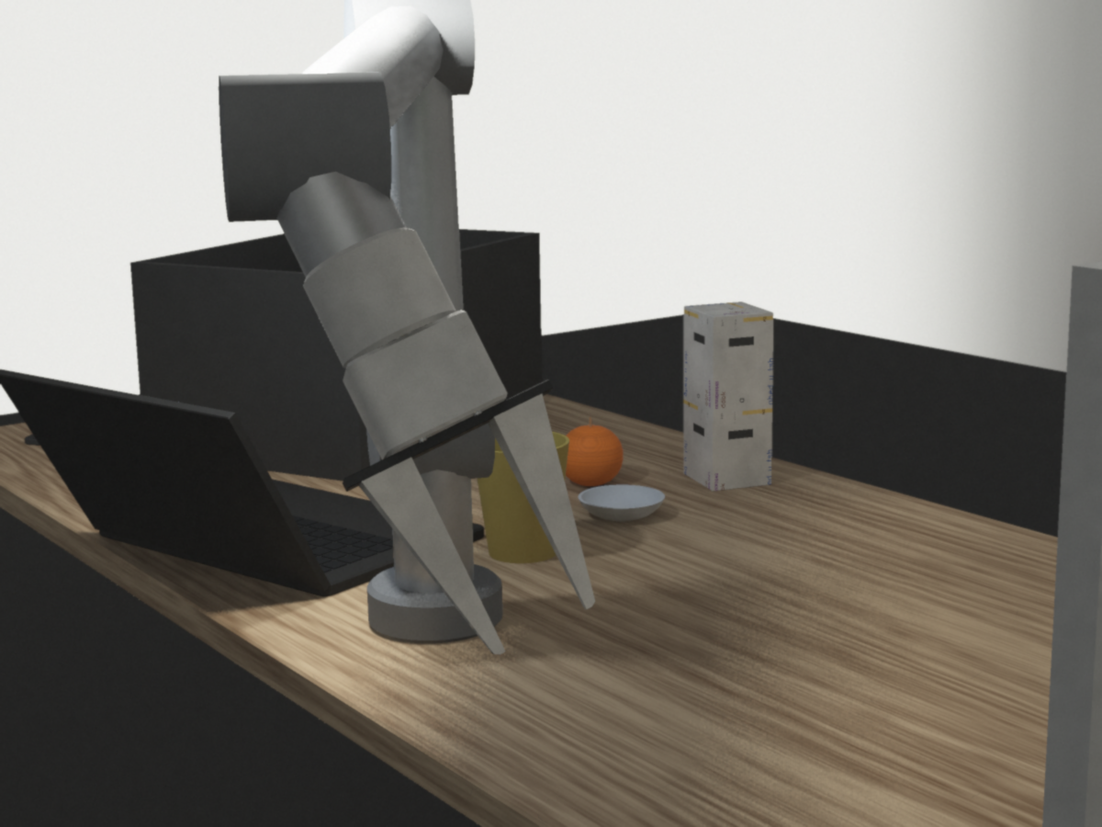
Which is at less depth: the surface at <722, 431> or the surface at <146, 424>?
surface at <146, 424>

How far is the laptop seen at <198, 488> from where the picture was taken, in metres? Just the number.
1.42

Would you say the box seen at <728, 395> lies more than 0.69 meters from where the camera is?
yep

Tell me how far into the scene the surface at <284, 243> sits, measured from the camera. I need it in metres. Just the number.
2.09

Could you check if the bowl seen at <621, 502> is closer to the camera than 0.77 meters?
nope

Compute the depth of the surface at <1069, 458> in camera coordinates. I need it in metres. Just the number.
0.65

